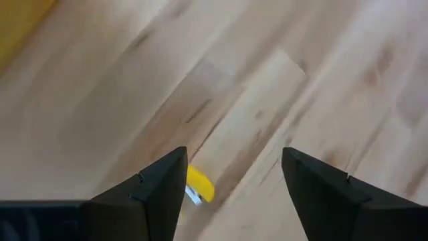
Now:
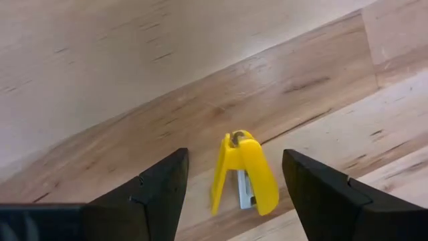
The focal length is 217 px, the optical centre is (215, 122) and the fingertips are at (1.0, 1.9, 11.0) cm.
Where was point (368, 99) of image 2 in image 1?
[237, 102]
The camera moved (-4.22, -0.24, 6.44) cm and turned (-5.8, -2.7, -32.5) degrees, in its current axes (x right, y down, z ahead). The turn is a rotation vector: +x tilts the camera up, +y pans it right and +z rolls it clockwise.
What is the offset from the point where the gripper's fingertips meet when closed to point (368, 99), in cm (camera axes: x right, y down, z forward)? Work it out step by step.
Same point in image 1: (237, 102)
Lens distortion: small
With the camera's turn undone = (237, 102) rotated by (5.8, 2.7, 32.5) degrees = (261, 99)
Parallax in x = 261 − 368 = -107 px
Pixels from centre = 261 − 215 = 46 px
Depth = (focal length × move right − pixels from centre × move ahead) / parallax = (217 × (-4.22) − 46 × 6.44) / (-107) = (-915.74 − 296.24) / (-107) = -1211.98 / (-107) = 11.3 cm
Right of the camera = (x − centre x) × depth / focal length = (368 − 215) × 11.3 / 217 = 8.0 cm
Down from the camera = (y − centre y) × depth / focal length = (99 − 122) × 11.3 / 217 = -1.2 cm
Offset = (right, down, depth) − fingertips = (8.0, -1.2, 11.3) − (1.0, 1.9, 11.0) = (7.0, -3.1, 0.3) cm
Between the fingers? no
